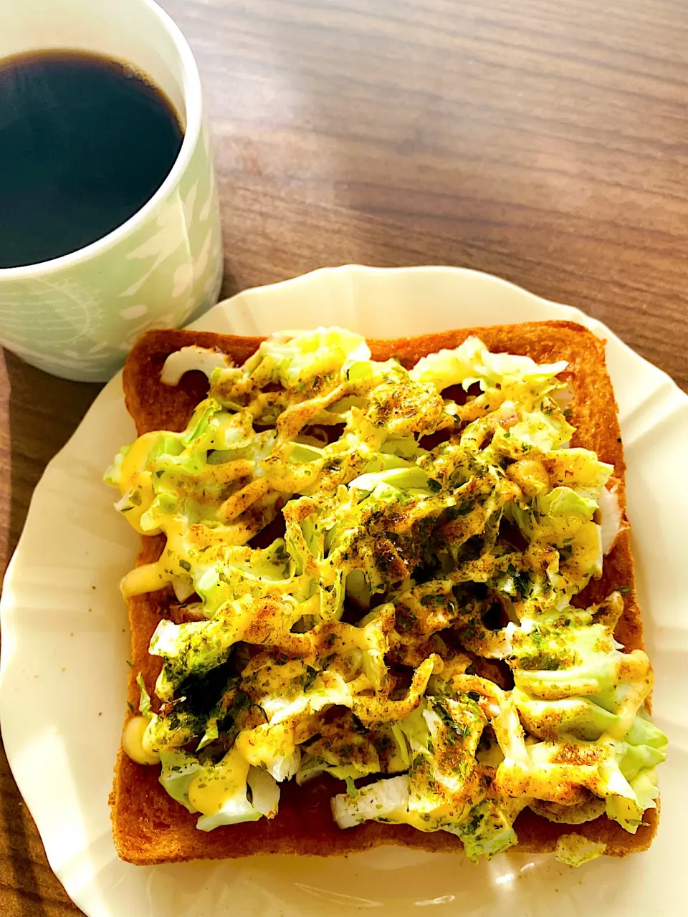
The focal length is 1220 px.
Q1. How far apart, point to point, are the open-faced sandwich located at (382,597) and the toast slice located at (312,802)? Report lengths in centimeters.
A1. ~4.8 cm

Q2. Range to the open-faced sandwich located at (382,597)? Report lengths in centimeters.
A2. ~26.5 cm

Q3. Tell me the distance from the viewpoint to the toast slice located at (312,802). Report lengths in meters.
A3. ~0.268 m

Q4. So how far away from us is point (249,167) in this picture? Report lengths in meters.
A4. ~0.327 m

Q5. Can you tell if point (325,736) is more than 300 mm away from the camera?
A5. no

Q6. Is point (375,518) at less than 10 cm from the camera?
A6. no

